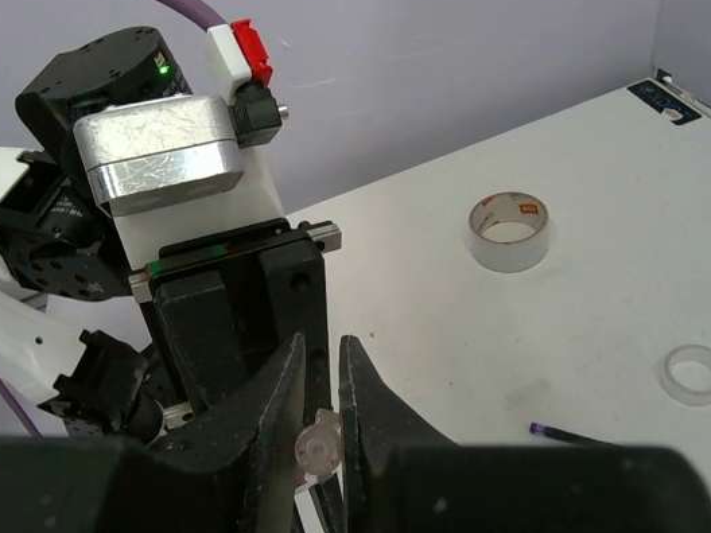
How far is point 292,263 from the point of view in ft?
0.61

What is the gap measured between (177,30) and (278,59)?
0.397 feet

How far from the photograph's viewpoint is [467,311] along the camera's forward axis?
565 millimetres

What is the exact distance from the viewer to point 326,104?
28.00 inches

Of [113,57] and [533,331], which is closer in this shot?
[113,57]

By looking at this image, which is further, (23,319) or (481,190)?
(481,190)

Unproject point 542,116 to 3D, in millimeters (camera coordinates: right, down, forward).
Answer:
(280, -225, 804)

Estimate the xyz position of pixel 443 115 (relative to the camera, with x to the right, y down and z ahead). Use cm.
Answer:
(12.5, -21.5, 76.2)

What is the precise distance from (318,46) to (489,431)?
488 mm

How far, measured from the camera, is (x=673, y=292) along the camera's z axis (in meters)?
0.52

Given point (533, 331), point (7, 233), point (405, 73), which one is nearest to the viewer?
point (7, 233)

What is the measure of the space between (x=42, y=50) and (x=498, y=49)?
554 mm

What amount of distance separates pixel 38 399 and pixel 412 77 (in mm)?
574

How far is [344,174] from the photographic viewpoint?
791mm

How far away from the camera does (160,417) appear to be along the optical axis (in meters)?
0.54

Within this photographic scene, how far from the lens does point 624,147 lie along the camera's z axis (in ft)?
2.20

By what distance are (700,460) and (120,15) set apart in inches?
27.52

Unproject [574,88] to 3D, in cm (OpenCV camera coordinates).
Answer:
(32.0, -26.1, 78.4)

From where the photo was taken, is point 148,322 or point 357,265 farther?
point 357,265

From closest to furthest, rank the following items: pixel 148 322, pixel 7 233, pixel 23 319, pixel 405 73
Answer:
pixel 148 322
pixel 7 233
pixel 23 319
pixel 405 73

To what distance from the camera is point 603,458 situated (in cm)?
3.4

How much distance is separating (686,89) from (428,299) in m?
0.49

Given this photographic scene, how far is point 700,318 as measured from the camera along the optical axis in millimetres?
495
